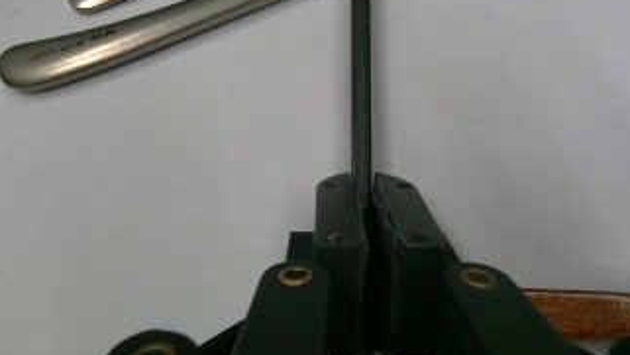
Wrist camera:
Input: What distance is the black chopstick at 360,59 from the camera at?
A) 129mm B) 83mm
Output: A) 129mm
Input: What distance is the point at 161,14 from the camera at?
A) 64mm B) 139mm
Output: B) 139mm
Input: What distance is the point at 324,63 from the camera at?
A) 221mm B) 133mm
Output: B) 133mm
Input: What distance is the point at 356,24 from the camera at?
A) 90mm B) 134mm
Output: B) 134mm
Input: What distance is the point at 519,26 from the camera at?
A) 132mm B) 186mm C) 93mm
Output: A) 132mm
Input: What distance is the point at 99,112 from the camera at?
A) 133mm B) 196mm
Output: A) 133mm
